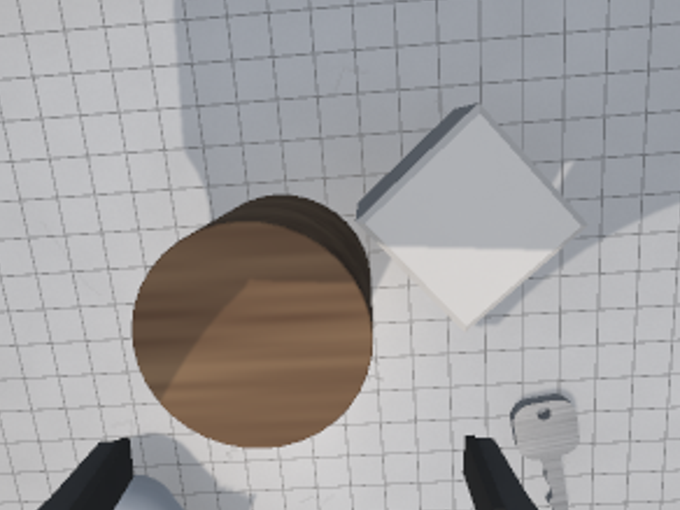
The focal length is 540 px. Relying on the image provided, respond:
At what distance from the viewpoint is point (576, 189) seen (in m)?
0.144

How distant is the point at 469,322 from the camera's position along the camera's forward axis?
11.7 centimetres

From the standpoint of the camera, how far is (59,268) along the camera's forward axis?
0.510ft

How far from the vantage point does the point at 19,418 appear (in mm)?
167

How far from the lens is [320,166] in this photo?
14.6 centimetres

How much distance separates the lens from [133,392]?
6.42 inches

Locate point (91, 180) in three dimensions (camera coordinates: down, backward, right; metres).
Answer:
(-0.020, -0.149, -0.067)

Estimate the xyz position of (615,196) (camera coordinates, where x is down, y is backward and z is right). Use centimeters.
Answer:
(-1.5, -14.3, 7.4)

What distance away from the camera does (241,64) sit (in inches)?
5.54

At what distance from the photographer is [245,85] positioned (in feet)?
0.466
